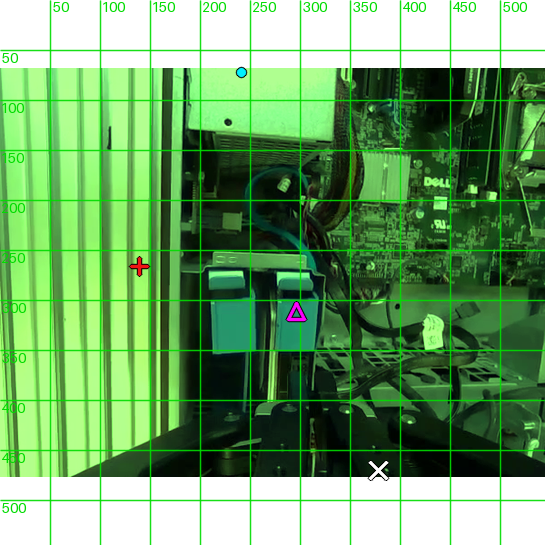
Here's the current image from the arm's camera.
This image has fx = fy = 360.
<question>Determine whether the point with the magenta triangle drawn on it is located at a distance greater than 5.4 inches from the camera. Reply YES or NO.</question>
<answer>YES</answer>
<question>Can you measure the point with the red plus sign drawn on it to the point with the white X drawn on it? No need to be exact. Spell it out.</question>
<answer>eleven inches</answer>
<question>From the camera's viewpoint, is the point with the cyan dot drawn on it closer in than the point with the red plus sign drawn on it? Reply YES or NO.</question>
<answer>YES</answer>
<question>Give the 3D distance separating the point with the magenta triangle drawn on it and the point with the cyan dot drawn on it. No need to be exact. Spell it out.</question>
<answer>four inches</answer>
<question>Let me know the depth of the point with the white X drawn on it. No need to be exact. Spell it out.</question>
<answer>three inches</answer>
